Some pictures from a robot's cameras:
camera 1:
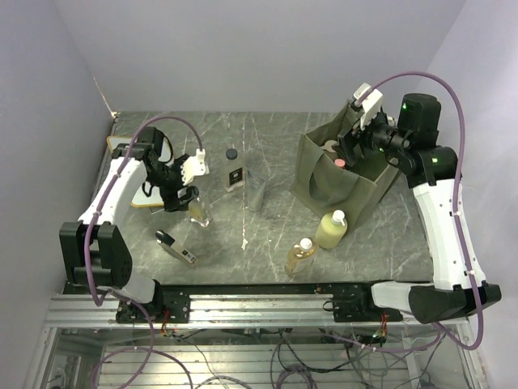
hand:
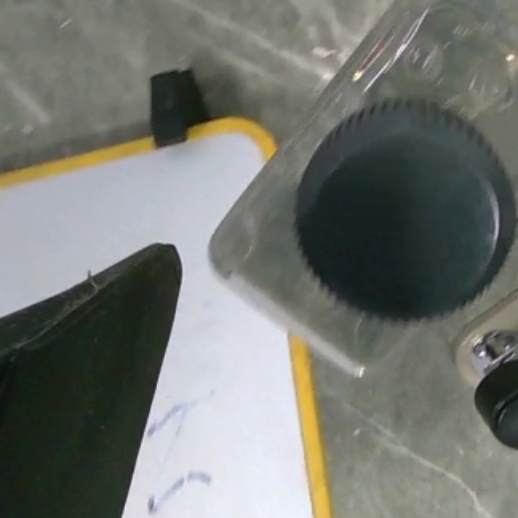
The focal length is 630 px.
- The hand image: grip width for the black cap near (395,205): 0.035 m.
